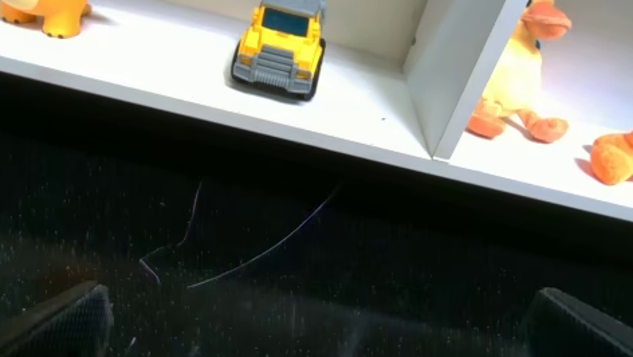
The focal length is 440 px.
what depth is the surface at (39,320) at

It's roughly 7.6 centimetres from the lens.

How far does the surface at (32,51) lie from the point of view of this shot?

Around 28.5 centimetres.

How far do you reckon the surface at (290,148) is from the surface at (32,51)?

Approximately 19.2 centimetres.

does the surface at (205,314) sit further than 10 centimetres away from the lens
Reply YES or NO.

YES

